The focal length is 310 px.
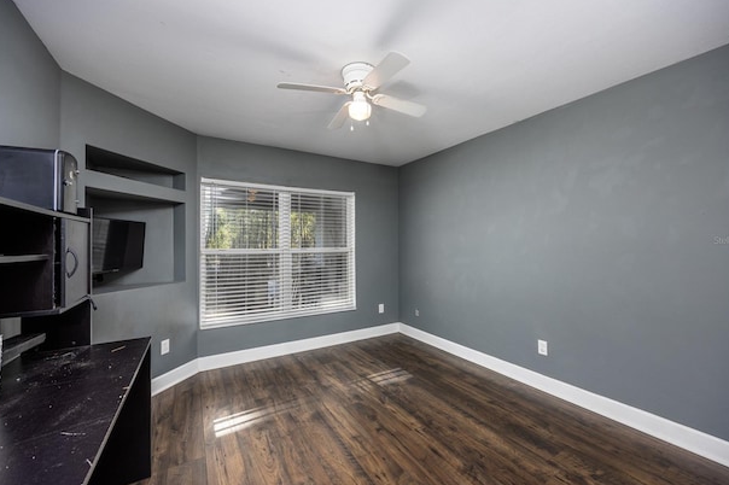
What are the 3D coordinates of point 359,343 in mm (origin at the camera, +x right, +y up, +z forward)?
(-65, -1352, 4181)

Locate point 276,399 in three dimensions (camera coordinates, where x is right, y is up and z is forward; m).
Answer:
(-0.75, -1.36, 2.72)

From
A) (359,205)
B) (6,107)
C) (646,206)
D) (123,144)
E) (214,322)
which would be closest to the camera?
(6,107)

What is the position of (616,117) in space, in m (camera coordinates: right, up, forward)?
(1.93, 0.96, 2.33)

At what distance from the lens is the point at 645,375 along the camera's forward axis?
7.20 feet

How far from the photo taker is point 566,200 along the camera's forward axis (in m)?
2.67

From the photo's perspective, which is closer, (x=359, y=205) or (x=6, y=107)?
(x=6, y=107)

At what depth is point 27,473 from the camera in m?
0.77

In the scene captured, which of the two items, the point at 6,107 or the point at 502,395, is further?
the point at 502,395

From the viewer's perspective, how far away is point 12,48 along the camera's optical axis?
62.0 inches

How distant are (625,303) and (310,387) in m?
2.70

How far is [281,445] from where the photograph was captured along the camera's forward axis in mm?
2117

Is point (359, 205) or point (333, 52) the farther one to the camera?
point (359, 205)

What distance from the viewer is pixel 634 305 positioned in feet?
7.39

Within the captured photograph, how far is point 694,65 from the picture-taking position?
1.96m

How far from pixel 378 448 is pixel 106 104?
325 cm

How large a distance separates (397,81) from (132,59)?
1748mm

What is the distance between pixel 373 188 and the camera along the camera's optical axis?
14.9ft

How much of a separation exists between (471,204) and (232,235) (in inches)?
109

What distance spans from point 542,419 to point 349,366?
186cm

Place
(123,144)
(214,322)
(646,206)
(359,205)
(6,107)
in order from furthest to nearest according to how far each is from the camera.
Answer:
1. (359,205)
2. (214,322)
3. (123,144)
4. (646,206)
5. (6,107)

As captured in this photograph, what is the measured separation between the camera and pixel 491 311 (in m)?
3.32

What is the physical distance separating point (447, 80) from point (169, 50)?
1.82 metres
